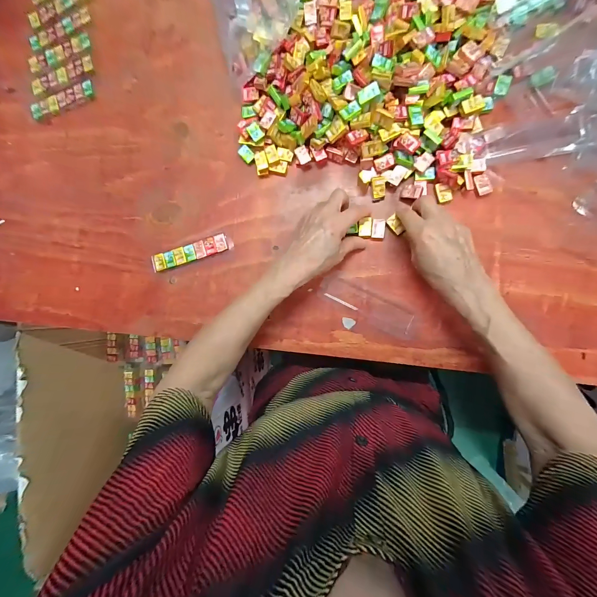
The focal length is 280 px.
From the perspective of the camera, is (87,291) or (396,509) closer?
(396,509)

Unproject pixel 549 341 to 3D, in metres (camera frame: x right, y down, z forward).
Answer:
(0.315, 0.054, 0.347)

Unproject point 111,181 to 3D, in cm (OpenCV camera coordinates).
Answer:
(-30.6, -19.1, 45.2)

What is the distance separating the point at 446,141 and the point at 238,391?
0.637m

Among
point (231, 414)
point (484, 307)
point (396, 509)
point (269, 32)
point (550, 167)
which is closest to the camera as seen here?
point (396, 509)

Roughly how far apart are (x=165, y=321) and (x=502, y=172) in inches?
20.24

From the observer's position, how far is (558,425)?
10.44 inches

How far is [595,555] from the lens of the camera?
19.0cm

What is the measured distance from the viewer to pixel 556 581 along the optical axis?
0.176 meters

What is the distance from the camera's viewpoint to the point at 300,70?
0.369 meters

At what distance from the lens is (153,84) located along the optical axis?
443mm

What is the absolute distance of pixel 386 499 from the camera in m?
0.235

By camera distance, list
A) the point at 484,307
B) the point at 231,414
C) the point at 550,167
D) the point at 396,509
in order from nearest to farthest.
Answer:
the point at 396,509 → the point at 484,307 → the point at 550,167 → the point at 231,414

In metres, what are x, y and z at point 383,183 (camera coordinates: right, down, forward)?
(0.114, -0.155, 0.370)

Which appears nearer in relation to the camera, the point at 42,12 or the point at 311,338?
the point at 311,338

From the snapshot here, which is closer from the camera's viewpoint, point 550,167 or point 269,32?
point 550,167

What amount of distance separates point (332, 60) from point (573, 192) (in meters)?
0.341

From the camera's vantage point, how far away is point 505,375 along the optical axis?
0.295m

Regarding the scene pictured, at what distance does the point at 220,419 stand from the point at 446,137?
0.621 m

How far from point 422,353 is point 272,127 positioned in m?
0.372

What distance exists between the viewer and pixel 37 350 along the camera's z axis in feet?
1.809

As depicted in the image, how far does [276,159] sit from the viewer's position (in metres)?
0.394

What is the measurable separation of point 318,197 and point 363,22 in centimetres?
23.7
